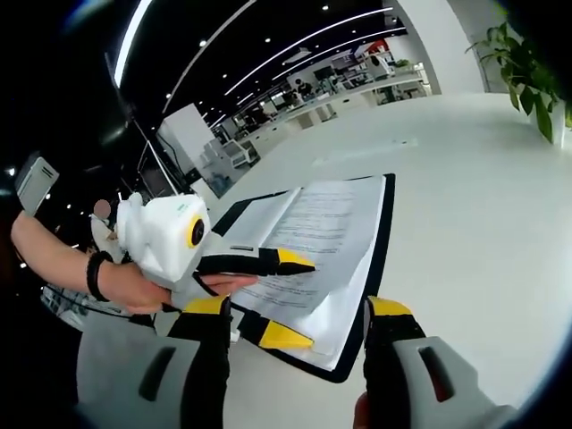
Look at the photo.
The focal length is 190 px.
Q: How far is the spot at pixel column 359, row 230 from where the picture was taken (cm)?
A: 23.6
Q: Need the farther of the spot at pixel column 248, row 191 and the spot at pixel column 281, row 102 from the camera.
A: spot at pixel column 281, row 102
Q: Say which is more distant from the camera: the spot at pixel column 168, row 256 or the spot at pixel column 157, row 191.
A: spot at pixel column 157, row 191
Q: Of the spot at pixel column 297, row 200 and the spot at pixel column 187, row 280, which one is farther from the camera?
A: spot at pixel column 297, row 200
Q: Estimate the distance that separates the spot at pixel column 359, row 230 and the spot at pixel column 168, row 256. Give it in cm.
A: 21.6
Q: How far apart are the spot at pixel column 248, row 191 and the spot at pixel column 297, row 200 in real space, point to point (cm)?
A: 31.9
